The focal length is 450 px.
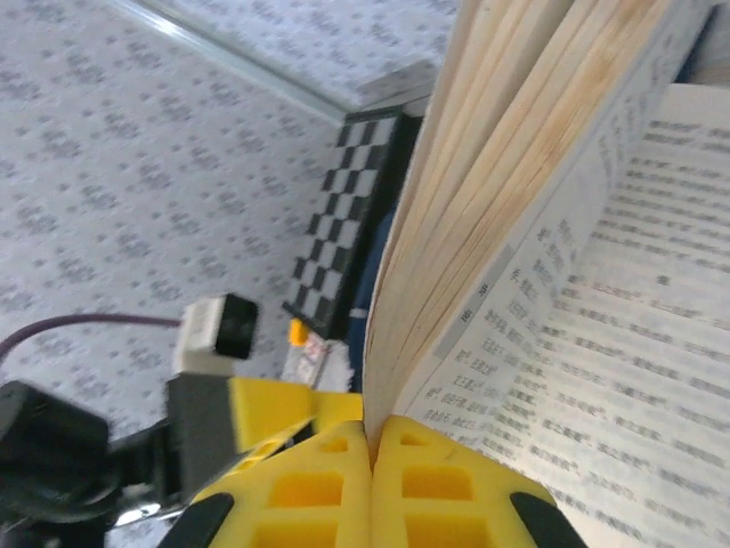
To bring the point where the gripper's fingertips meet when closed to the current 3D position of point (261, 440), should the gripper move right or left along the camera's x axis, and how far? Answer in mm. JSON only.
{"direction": "left", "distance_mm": 48}

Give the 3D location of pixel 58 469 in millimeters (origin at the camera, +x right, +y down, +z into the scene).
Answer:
(-170, 108, 243)

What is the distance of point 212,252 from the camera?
0.772 meters

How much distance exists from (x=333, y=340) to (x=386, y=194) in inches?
9.32

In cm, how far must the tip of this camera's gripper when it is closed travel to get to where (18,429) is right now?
23.0

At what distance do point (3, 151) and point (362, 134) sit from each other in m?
0.504

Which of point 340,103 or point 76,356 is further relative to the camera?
point 340,103

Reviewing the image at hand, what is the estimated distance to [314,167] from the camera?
0.858 metres

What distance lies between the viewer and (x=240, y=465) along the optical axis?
0.200 meters

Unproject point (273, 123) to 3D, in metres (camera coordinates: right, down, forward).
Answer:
(-0.169, -0.273, 0.806)

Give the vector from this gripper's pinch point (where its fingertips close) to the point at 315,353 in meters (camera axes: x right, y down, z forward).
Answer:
(-0.082, 0.088, 0.608)

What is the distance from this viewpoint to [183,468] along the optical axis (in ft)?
0.679

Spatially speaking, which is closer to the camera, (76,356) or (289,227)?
(76,356)

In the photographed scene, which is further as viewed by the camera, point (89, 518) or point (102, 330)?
point (102, 330)

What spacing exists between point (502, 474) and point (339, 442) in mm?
29

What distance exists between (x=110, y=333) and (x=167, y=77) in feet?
1.371

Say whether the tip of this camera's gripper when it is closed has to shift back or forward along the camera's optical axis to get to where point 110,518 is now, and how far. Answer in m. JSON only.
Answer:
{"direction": "forward", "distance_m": 0.181}

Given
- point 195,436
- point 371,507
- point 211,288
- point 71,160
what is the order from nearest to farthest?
1. point 371,507
2. point 195,436
3. point 71,160
4. point 211,288

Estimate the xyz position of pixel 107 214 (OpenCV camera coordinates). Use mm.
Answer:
(-399, -93, 681)

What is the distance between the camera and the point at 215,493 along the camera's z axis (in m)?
0.064

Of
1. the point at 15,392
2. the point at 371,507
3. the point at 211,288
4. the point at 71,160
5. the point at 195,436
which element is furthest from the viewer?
the point at 211,288

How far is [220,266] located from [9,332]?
0.311 m

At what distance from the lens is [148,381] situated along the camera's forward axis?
29.00 inches

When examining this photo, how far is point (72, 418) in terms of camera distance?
256mm

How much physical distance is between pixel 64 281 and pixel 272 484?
73.4 centimetres

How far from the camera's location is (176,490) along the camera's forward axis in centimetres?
21.0

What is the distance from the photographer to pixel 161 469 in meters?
0.217
